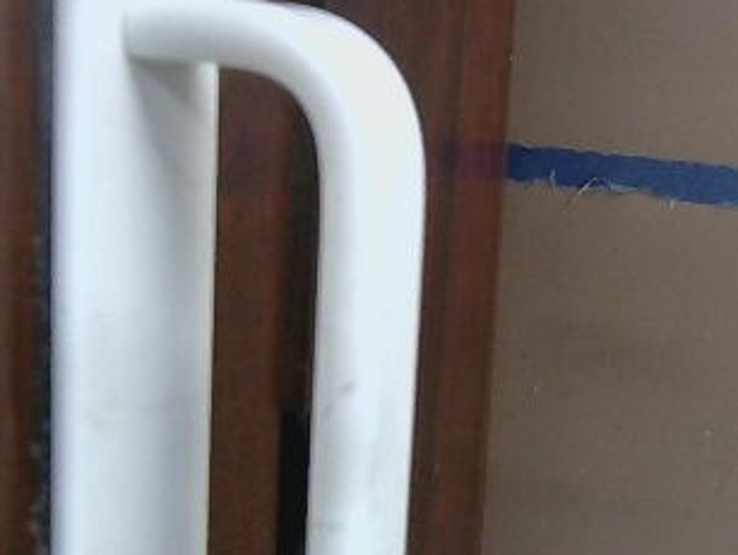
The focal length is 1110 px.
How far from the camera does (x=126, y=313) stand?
128 millimetres

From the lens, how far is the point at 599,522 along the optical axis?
28.3cm

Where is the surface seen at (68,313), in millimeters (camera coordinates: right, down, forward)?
(-32, 4, 123)

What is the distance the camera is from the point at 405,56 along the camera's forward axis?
20.4 cm

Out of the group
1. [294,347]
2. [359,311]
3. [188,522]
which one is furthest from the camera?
[294,347]

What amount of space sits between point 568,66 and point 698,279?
0.201ft

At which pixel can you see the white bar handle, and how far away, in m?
(356, 378), 0.119 m

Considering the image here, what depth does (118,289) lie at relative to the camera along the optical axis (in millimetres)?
127

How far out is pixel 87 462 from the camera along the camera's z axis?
0.420ft

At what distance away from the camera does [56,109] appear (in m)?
0.12

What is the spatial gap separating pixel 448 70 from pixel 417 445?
81 mm

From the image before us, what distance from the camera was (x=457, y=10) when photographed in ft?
0.75

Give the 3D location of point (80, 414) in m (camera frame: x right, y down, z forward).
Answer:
(-0.031, 0.015, 0.126)

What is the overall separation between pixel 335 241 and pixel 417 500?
14.2 cm

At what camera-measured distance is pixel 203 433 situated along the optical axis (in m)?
0.14

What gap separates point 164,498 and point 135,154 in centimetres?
4.2

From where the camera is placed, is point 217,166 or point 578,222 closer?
point 217,166

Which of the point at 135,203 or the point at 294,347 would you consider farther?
the point at 294,347
